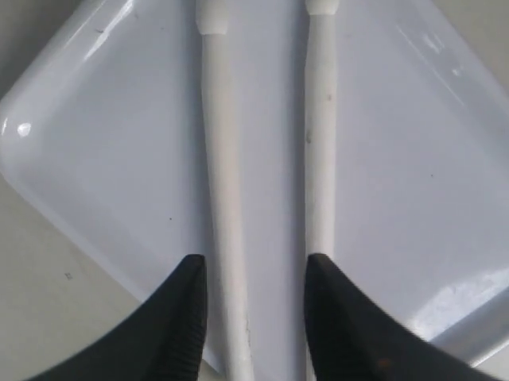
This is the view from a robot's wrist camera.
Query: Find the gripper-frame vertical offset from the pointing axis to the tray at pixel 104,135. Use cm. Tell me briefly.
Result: It's 2.4 cm up.
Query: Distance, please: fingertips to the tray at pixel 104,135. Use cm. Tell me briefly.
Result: It's 11.8 cm.
